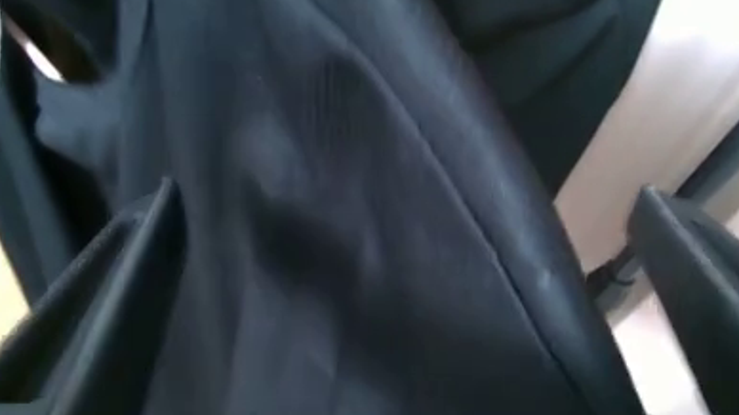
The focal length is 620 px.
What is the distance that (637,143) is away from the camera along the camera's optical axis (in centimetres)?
65.2

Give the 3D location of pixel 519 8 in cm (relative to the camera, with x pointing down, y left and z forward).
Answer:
(-16.4, -12.3, 51.2)

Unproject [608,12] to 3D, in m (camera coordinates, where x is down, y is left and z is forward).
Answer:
(-0.167, -0.205, 0.532)

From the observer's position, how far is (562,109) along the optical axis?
1.990 feet

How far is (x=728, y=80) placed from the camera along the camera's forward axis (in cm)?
55.8

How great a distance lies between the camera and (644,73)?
0.59 metres

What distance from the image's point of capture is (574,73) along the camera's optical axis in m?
0.58

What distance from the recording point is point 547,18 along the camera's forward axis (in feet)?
1.72

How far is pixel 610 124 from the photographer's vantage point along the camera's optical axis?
2.104 feet

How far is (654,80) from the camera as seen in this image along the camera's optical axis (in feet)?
1.94

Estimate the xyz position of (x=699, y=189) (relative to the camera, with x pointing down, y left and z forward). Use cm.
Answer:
(-1.0, -19.2, 35.5)

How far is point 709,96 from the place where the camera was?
578 millimetres
